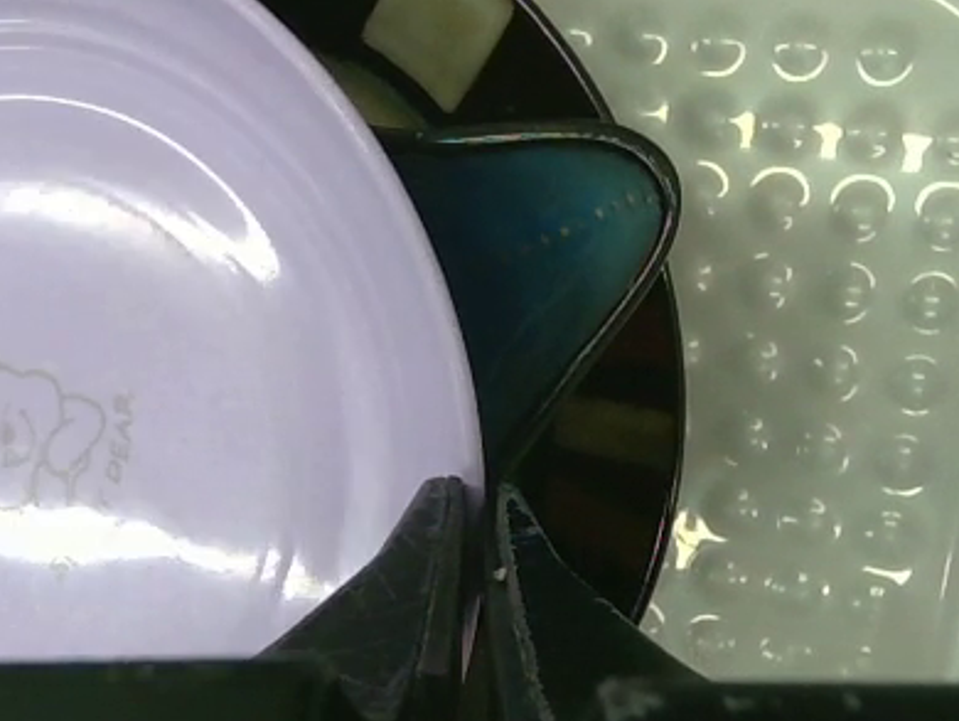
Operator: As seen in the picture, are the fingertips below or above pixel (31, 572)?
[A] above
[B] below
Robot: A
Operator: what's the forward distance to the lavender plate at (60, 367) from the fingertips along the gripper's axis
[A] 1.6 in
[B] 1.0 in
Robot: A
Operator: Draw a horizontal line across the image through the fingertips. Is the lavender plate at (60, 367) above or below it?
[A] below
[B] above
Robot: B
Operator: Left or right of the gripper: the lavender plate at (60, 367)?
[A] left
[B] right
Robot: A
